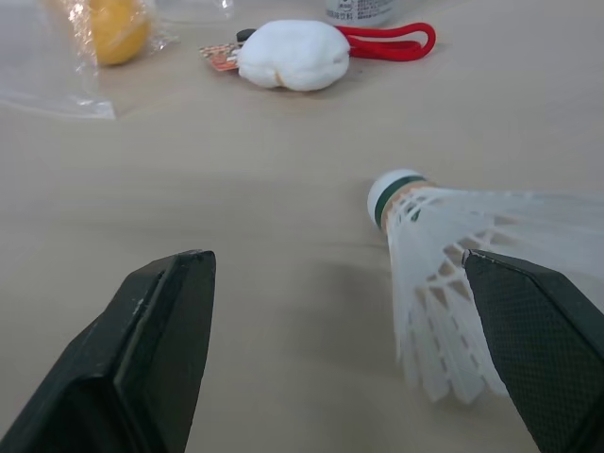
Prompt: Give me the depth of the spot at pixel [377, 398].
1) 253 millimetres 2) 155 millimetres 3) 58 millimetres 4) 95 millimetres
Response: 4)

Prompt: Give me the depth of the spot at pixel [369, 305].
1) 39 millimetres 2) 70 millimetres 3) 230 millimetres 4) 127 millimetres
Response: 4)

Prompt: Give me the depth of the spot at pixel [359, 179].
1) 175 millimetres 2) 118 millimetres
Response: 1)

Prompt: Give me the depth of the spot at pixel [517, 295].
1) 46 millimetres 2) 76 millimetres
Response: 2)

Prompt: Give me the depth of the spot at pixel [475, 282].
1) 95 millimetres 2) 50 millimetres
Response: 1)

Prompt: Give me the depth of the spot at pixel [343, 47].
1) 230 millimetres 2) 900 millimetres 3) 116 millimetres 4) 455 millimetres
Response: 1)

